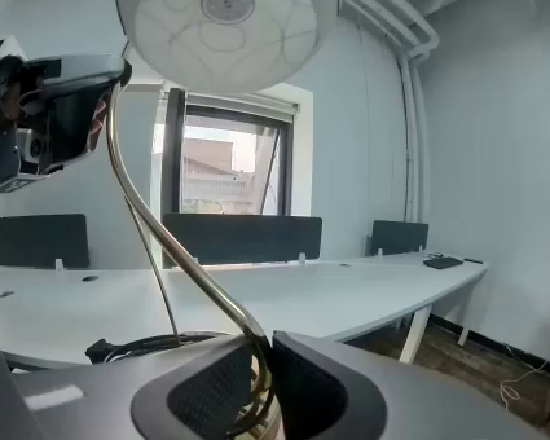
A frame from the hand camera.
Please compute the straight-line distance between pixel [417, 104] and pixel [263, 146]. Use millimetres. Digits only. 1586
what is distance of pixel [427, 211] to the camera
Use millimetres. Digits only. 1559
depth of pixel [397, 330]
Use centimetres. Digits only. 148.9
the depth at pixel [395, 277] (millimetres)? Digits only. 808
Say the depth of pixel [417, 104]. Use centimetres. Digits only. 152.0
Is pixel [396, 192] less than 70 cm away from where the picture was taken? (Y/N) N
